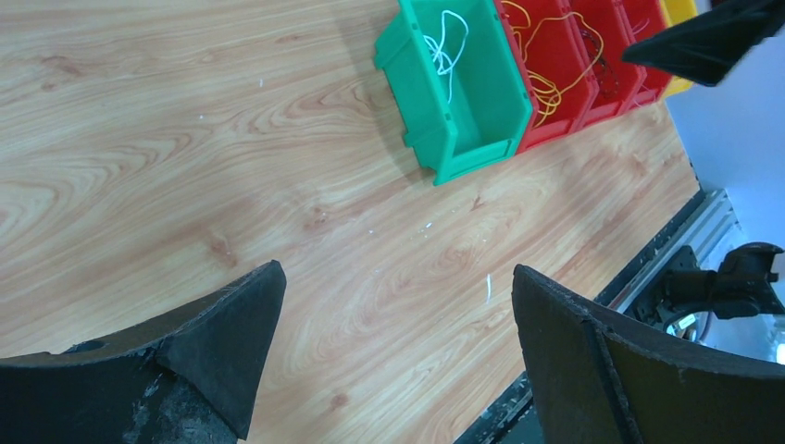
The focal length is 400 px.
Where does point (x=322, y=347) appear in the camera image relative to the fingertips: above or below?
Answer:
below
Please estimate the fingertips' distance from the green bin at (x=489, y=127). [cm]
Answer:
37 cm
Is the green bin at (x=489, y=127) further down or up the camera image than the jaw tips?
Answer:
up
